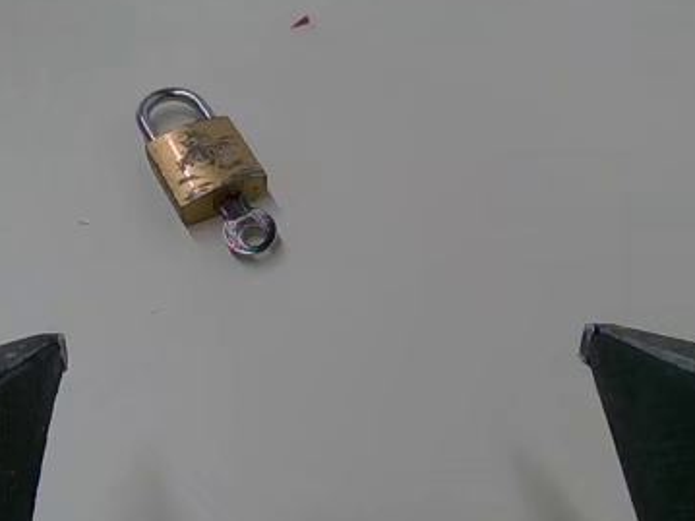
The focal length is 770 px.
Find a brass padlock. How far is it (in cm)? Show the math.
Position in the image: (210, 173)
Edge pixels: (168, 198), (248, 147)
Span in pixels = sqrt((248 - 168)**2 + (198 - 147)**2) = 95 px
Actual span ~ 2.4 cm
Depth = focal length * actual span / span in pixels = 770 * 2.4 / 95 = 19.5 cm
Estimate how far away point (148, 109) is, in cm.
20.2
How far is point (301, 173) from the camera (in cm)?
19.6
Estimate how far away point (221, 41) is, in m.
0.220
